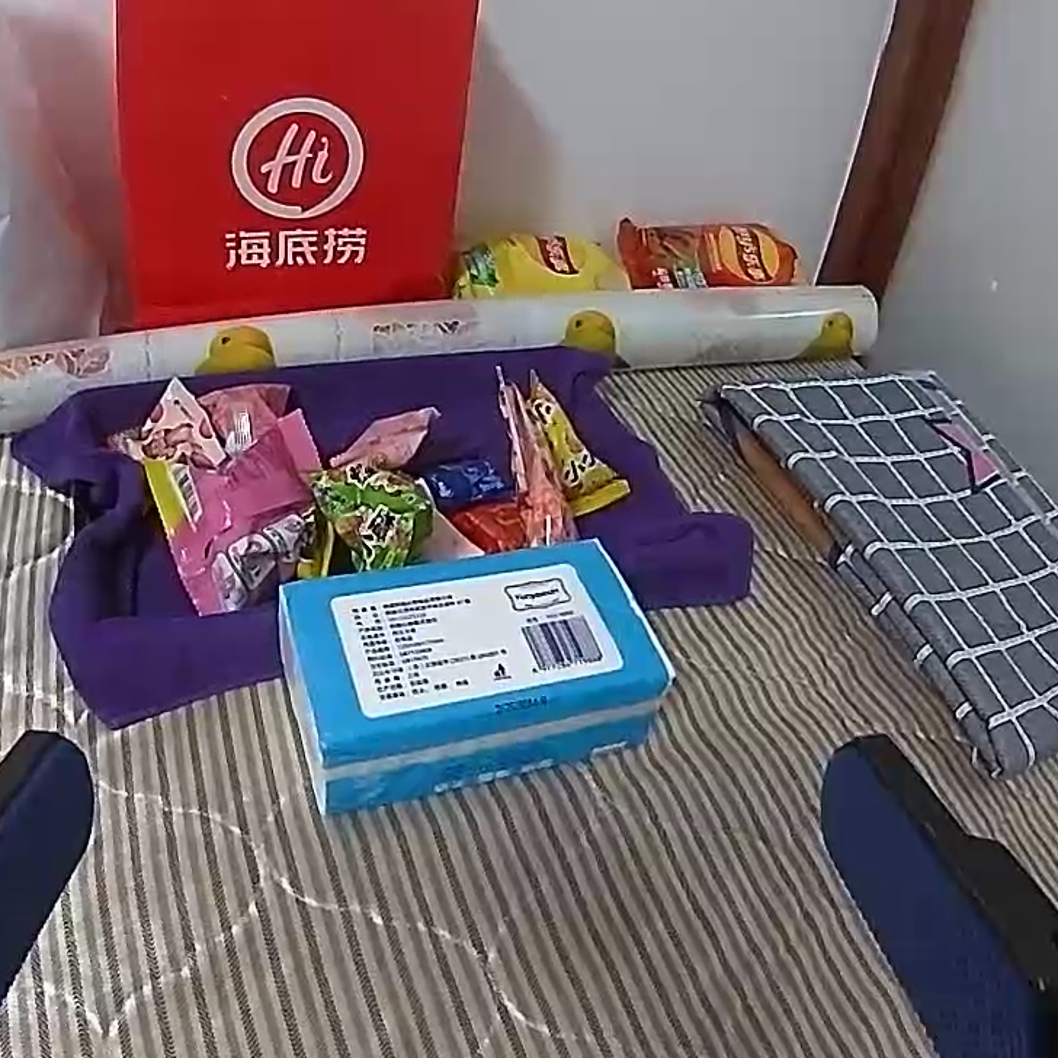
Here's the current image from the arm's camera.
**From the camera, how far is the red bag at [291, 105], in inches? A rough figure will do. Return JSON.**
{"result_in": 20}

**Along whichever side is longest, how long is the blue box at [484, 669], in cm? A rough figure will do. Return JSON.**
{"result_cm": 16}

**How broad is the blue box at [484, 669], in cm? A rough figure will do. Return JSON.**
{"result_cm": 10}

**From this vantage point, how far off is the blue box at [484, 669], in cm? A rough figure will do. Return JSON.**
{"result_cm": 36}

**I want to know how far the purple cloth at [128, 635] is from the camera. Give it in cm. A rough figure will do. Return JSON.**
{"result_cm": 38}

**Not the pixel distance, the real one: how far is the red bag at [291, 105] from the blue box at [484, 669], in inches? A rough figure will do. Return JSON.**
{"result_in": 14}

